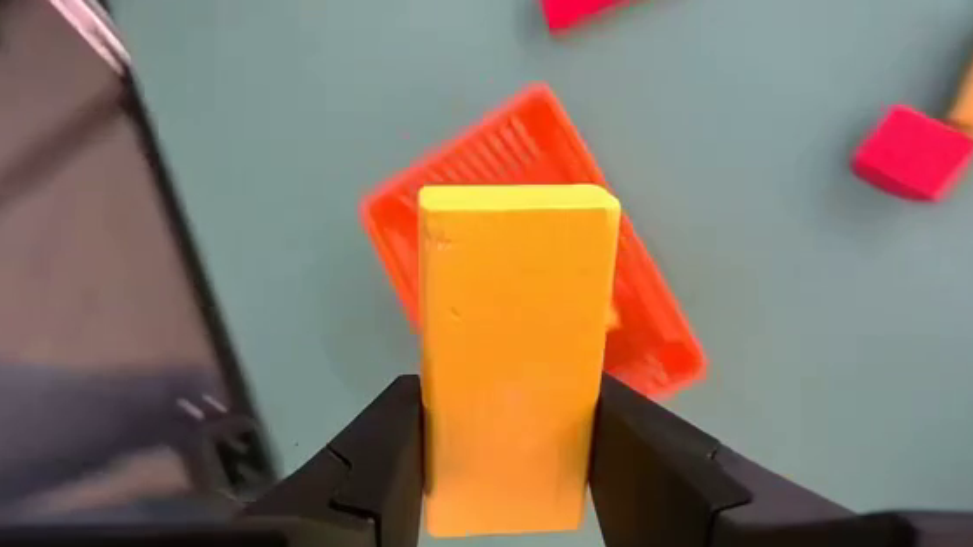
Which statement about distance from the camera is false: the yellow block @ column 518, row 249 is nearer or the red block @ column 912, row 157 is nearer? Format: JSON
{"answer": "the red block is nearer"}
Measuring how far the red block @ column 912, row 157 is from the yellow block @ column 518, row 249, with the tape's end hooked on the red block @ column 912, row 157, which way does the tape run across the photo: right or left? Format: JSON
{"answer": "left"}
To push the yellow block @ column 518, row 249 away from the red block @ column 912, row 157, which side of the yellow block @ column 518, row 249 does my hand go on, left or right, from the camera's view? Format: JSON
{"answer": "right"}
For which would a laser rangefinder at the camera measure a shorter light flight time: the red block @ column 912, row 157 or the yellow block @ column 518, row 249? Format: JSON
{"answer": "the yellow block"}
